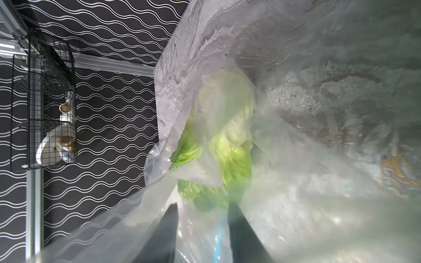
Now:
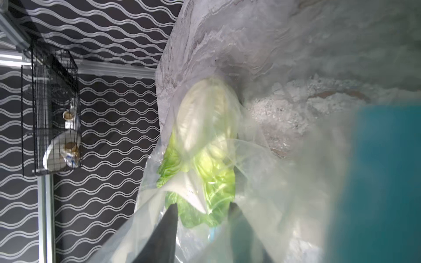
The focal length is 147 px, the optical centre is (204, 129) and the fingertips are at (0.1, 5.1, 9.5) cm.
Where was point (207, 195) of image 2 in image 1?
[224, 178]
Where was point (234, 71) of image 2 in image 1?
[246, 63]
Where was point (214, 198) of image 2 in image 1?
[231, 182]
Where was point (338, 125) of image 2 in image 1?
[350, 104]
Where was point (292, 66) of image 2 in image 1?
[307, 55]
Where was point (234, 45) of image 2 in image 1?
[247, 40]
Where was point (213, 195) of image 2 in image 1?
[230, 178]
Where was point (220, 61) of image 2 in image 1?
[231, 55]
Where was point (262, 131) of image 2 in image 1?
[276, 117]
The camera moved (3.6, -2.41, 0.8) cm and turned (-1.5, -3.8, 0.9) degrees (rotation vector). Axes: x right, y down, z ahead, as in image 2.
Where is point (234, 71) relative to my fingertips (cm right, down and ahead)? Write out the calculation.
In image 1: (246, 63)
Lens distortion: small
Corrected for the turn = (246, 63) rotated by (1.5, 3.8, -0.9) degrees = (256, 56)
Parallax in x = 256 − 234 = 22 px
Pixels from centre = 256 − 204 = 52 px
Depth = (focal length × move right − pixels from centre × move ahead) ÷ parallax = (147 × 3.6 − 52 × 0.8) ÷ 22 = (529.2 − 41.6) ÷ 22 = 487.6 ÷ 22 = 22.2 cm
Right of the camera ≈ 4.5 cm
Down from the camera ≈ -8.1 cm
From the fingertips = (right, down, depth) − fingertips = (4.5, -8.1, 22.2) − (0.1, 5.1, 9.5) = (4.4, -13.2, 12.7) cm
If I closed now, would that point be between the fingertips? no
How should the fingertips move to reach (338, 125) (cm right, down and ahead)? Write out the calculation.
In image 1: (350, 104)
Lens distortion: small
Corrected for the turn = (350, 104) rotated by (1.5, 3.8, -0.9) degrees = (371, 95)
Parallax in x = 371 − 338 = 33 px
Pixels from centre = 371 − 204 = 167 px
Depth = (focal length × move right − pixels from centre × move ahead) ÷ parallax = (147 × 3.6 − 167 × 0.8) ÷ 33 = (529.2 − 133.6) ÷ 33 = 395.6 ÷ 33 = 12.0 cm
Right of the camera = (x − centre x) × depth ÷ focal length = (338 − 204) × 12.0 ÷ 147 = 10.9 cm
Down from the camera = (y − centre y) × depth ÷ focal length = (125 − 129) × 12.0 ÷ 147 = -0.3 cm
From the fingertips = (right, down, depth) − fingertips = (10.9, -0.3, 12.0) − (0.1, 5.1, 9.5) = (10.8, -5.4, 2.5) cm
If I closed now, would that point be between the fingertips? no
